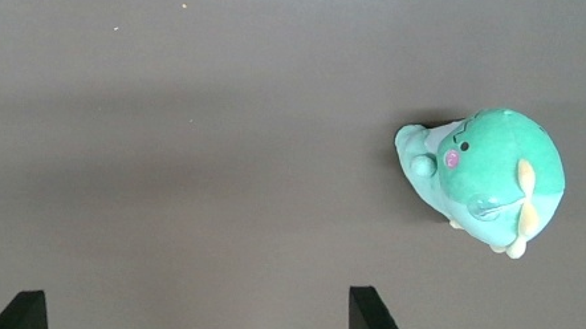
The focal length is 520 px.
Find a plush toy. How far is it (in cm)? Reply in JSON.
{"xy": [487, 169], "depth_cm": 43.5}
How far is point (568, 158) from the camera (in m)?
0.598
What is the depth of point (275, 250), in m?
0.637
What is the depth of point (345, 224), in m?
0.627
